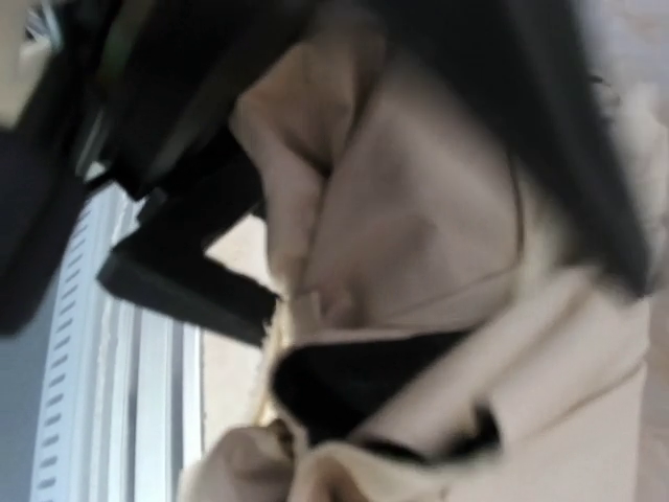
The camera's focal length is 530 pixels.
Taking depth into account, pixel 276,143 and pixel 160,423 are 13.7 centimeters apart.
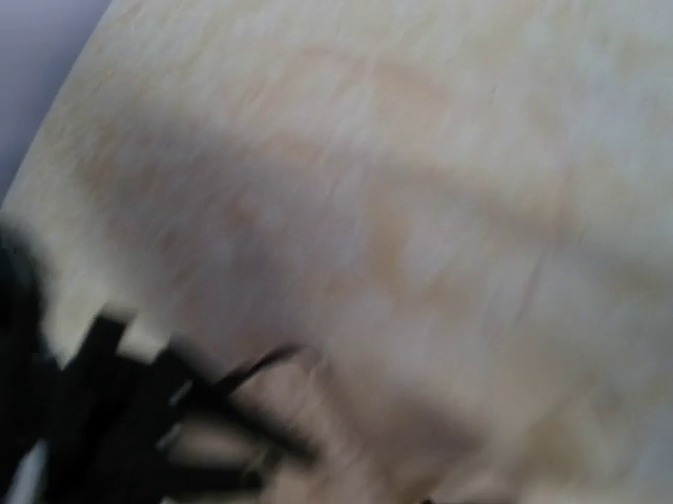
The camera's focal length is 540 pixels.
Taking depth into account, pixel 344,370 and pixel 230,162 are 16.6 centimeters apart.
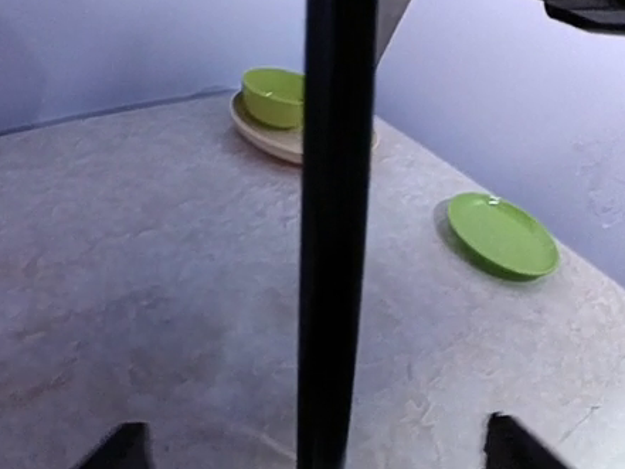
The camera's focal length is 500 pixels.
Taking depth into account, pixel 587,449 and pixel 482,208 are 32.7 centimeters apart.
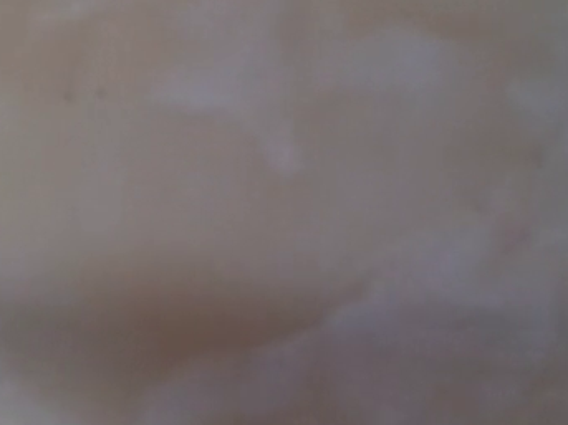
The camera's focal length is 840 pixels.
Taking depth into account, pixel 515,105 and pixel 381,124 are 1.6 centimeters apart.
